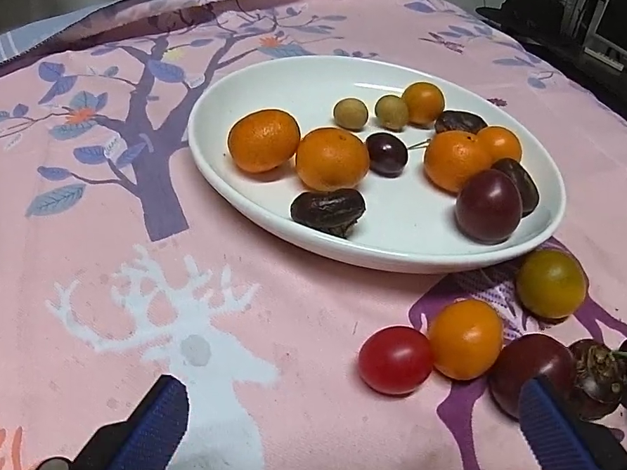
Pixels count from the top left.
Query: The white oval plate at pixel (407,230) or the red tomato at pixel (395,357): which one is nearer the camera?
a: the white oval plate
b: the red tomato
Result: b
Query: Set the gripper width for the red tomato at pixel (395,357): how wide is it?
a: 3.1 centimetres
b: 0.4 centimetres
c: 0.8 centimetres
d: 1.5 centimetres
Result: a
